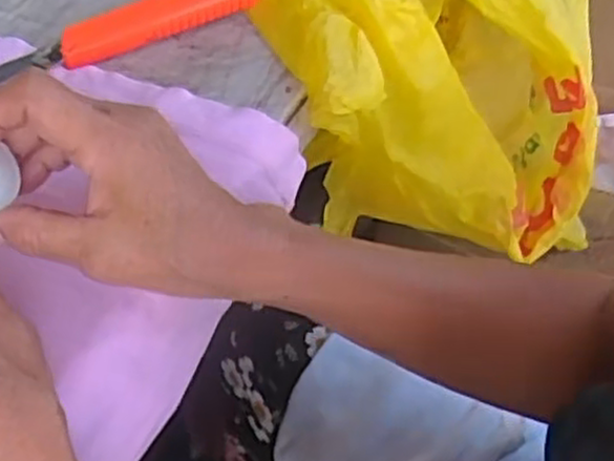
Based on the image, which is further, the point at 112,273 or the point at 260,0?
the point at 260,0

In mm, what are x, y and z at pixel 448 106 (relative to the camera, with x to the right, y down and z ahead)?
(89, -80, 490)

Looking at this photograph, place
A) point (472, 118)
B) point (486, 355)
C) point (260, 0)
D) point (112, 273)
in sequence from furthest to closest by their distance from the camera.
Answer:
point (472, 118) > point (260, 0) > point (486, 355) > point (112, 273)

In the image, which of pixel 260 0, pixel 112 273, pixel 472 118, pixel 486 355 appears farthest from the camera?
pixel 472 118

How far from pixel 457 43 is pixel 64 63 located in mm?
366

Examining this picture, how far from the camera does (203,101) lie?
0.404 meters

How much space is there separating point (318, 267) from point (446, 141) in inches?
8.27

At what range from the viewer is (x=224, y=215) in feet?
1.012

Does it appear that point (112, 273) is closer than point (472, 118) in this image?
Yes

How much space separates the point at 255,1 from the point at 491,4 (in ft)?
0.510

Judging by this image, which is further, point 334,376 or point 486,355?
point 334,376

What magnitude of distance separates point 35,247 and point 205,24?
19.5cm

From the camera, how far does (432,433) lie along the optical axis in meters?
0.472

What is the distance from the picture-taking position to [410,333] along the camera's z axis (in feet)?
1.152

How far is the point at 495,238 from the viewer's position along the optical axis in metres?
0.536

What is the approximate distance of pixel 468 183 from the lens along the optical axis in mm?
521

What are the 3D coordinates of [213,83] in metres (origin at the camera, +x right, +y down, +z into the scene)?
(-0.053, -0.083, 0.417)

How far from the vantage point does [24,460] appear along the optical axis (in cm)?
25.4

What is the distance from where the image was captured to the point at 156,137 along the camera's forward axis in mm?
297

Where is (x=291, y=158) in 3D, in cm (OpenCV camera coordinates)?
(-0.9, -3.9, 40.4)

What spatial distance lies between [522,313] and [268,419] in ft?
0.718

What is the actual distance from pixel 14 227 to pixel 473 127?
12.66 inches

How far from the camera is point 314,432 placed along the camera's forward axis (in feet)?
1.565
